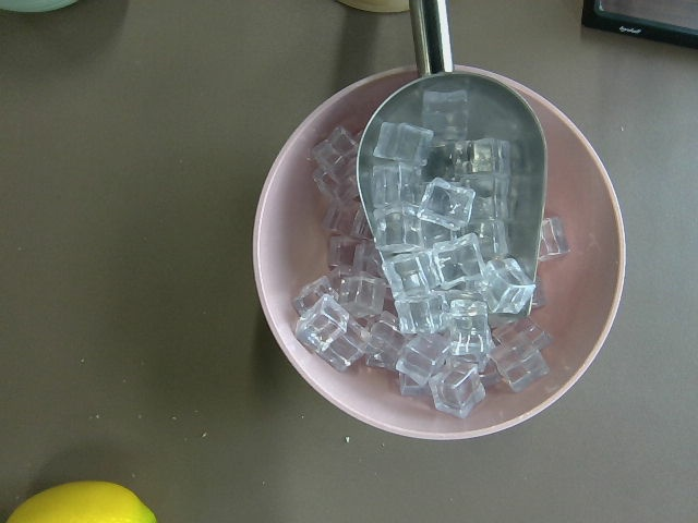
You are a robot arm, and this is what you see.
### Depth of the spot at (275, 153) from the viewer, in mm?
366 mm

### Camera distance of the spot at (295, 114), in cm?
36.8 cm

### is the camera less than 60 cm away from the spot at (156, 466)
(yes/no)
yes

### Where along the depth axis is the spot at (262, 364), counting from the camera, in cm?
35.5 cm

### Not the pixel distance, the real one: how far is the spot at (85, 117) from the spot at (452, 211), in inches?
10.6 in

